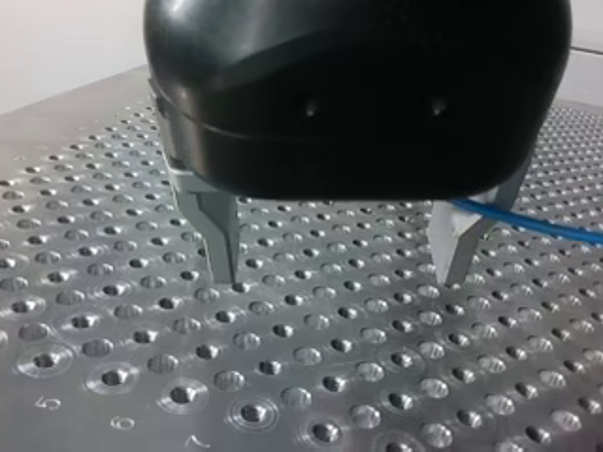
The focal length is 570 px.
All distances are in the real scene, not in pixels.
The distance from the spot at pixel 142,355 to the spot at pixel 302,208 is 13 centimetres.
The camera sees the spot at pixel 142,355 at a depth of 17 centimetres.
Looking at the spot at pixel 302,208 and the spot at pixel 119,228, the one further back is the spot at pixel 302,208.
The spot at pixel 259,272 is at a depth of 22 centimetres.
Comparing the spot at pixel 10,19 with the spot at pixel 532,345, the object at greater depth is the spot at pixel 10,19.
